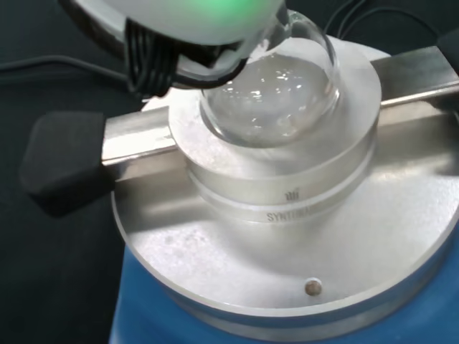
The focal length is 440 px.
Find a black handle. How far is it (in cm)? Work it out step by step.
Position in the image: (64, 175)
Endpoints: (20, 169), (101, 157)
Span in the image = sqrt((101 - 20)**2 + (169 - 157)**2) = 82 px
True span ~ 2.9 cm
Distance = focal length * true span / span in the image = 440 * 2.9 / 82 = 15.6 cm
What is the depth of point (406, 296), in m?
0.156
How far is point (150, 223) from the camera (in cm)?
16.8
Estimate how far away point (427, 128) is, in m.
0.168
